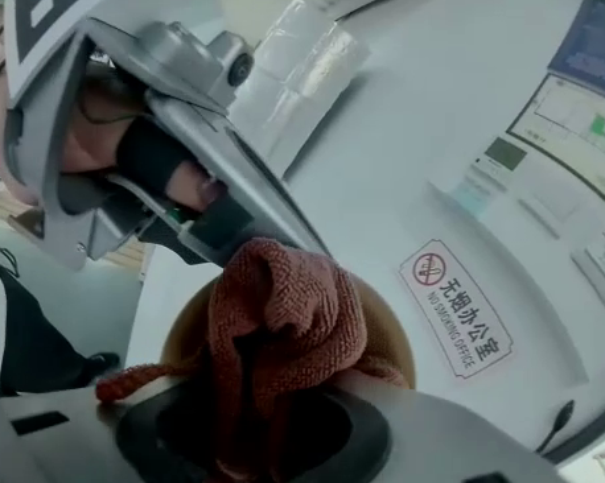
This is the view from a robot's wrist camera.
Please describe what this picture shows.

The picture shows a bunched reddish cloth at a gripper above a white surface bearing a no-smoking sign, with a grey device fitted with a camera at the upper left.

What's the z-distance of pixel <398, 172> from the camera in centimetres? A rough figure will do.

roughly 52 cm

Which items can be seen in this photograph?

The items in view include a reddish cloth, a grey gripper device with a small camera, a no-smoking sign, a white surface, a clear plastic-wrapped package and part of a dark shoe.

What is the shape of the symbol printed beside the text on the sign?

The symbol is circular, with a diagonal bar across it.

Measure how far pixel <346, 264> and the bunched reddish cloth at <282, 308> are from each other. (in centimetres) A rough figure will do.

roughly 48 cm

